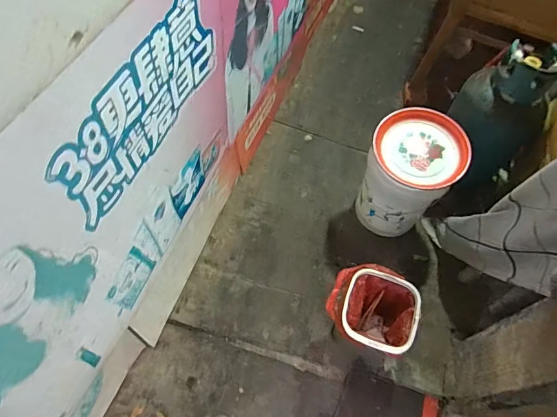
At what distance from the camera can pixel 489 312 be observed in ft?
4.629

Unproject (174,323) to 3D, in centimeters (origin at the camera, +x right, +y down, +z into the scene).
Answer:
(-37.0, 40.9, 143.5)

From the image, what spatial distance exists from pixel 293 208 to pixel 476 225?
72.0cm

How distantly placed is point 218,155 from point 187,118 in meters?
0.349

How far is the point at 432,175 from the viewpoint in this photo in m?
1.439

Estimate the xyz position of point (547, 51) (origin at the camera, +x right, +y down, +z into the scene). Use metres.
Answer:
(0.932, -0.543, 1.393)

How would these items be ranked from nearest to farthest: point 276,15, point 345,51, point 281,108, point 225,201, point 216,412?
point 216,412 → point 276,15 → point 225,201 → point 281,108 → point 345,51

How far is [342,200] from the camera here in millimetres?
1776

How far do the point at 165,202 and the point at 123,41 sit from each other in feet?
1.649

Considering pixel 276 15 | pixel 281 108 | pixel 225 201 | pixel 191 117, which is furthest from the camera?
pixel 281 108

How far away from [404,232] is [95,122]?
1.298 meters

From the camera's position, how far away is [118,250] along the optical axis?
0.971 meters

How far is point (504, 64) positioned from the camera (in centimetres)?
142.6

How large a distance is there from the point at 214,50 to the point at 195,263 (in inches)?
31.65

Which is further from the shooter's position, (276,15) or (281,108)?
(281,108)

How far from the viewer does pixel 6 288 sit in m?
0.656

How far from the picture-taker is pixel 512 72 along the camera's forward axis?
4.585ft

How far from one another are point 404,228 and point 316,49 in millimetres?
1171

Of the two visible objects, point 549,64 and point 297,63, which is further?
point 297,63

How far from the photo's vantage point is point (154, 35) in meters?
0.802

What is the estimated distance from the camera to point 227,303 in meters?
1.491

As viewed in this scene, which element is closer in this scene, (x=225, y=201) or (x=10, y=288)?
(x=10, y=288)

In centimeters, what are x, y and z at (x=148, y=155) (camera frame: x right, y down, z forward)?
(-30.7, -12.6, 94.9)
